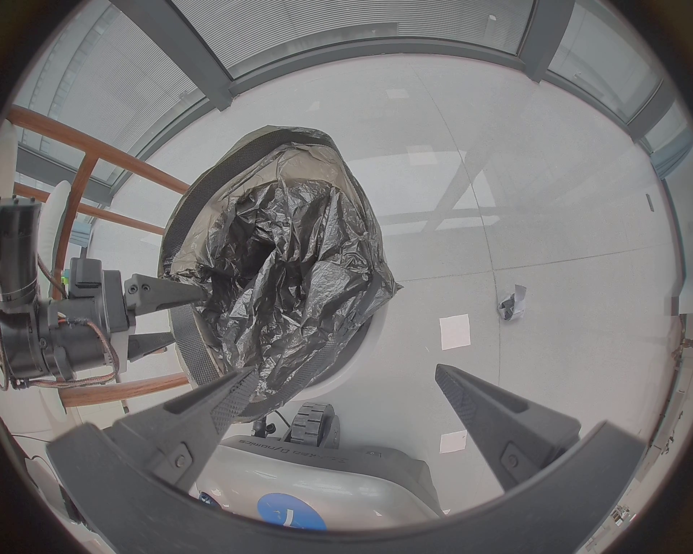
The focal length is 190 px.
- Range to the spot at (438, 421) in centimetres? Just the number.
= 33.0
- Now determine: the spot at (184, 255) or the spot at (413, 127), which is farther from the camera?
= spot at (413, 127)
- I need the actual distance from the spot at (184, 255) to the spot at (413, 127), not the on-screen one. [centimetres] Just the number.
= 58.5
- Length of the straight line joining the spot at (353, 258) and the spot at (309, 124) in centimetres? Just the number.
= 56.3
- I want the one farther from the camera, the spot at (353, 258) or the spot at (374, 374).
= spot at (374, 374)
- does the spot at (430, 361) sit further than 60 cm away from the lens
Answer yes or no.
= no
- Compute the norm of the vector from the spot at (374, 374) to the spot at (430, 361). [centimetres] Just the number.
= 12.3
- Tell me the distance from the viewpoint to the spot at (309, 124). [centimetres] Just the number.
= 46.8
